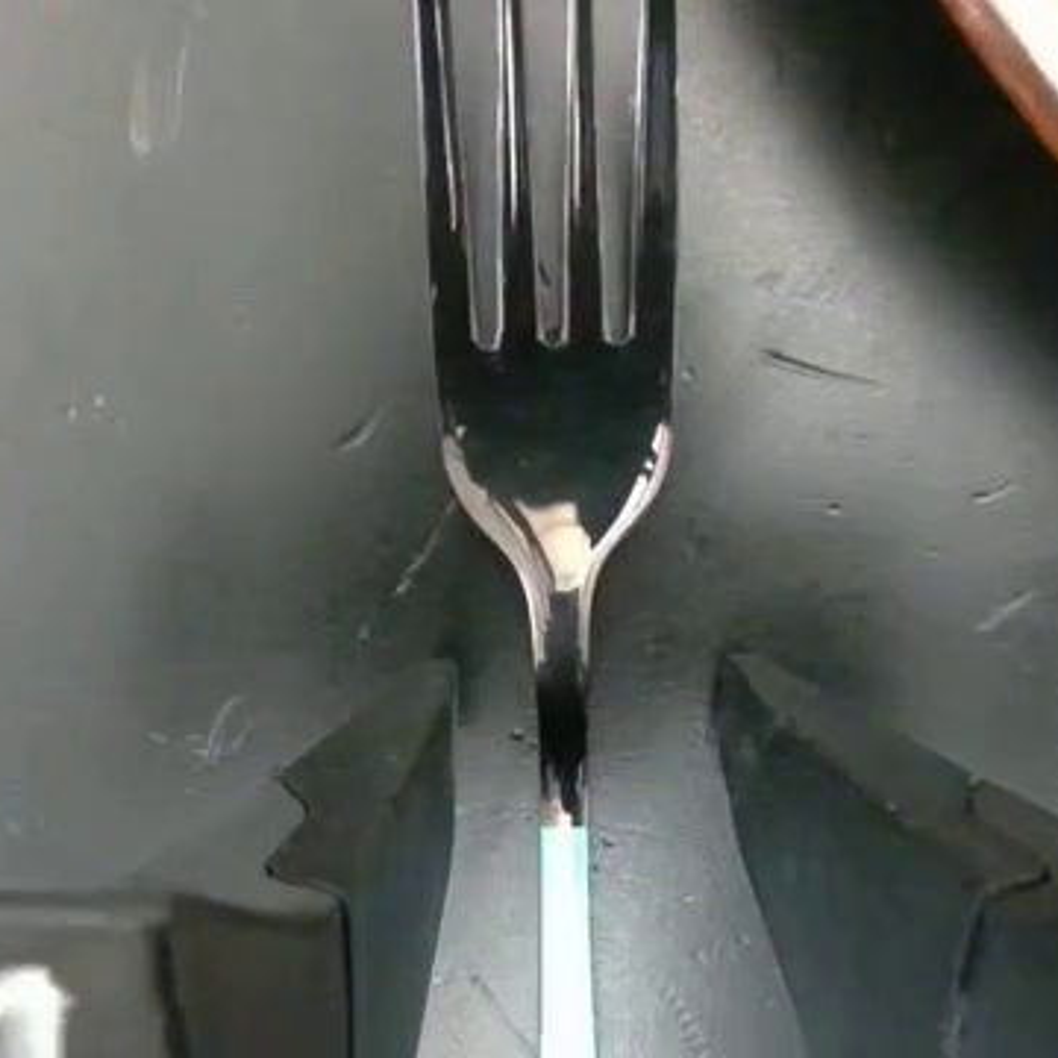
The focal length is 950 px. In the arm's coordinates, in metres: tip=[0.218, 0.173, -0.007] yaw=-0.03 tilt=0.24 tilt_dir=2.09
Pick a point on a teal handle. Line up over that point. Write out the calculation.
Teal handle: at (565, 936)
Where the gripper would land: (584, 693)
Error right in the picture ≈ -0.001 m
Error up in the picture ≈ -0.029 m
Picture right, in the arm's axes = (cos(yaw), sin(yaw)) = (cos(-0.03), sin(-0.03)) = (1.000, -0.030)
Picture up, in the arm's axes = (-sin(yaw), cos(yaw)) = (0.030, 1.000)
Move = error right × picture right + error up × picture up = -0.001 × (1.000, -0.030) + (-0.029) × (0.030, 1.000) = (-0.002, -0.029) m
Goal = tip + move = (0.218, 0.173) + (-0.002, -0.029) = (0.216, 0.144) m
Distance to move = √((-0.002)² + (-0.029)²) = 0.029 m
Lined up before moving (within 0.02 m)? 0.029 ≥ 0.02, so no
